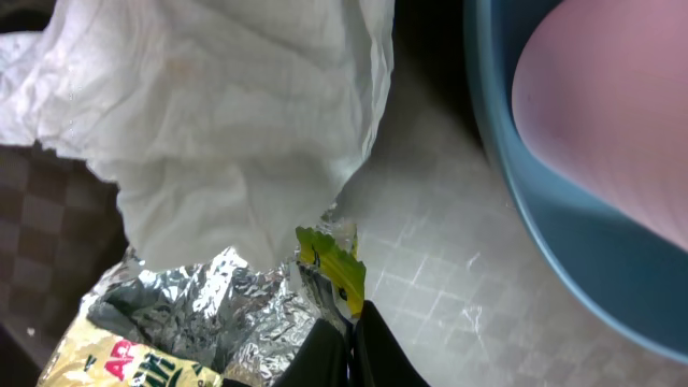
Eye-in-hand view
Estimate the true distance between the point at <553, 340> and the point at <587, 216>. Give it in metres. 0.059m.
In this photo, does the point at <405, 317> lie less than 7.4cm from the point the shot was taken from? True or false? False.
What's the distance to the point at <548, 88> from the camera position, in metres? 0.086m.
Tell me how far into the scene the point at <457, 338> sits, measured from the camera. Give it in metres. 0.144m.
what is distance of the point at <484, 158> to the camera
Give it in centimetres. 12.1cm.
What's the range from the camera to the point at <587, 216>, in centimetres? 12.4cm.
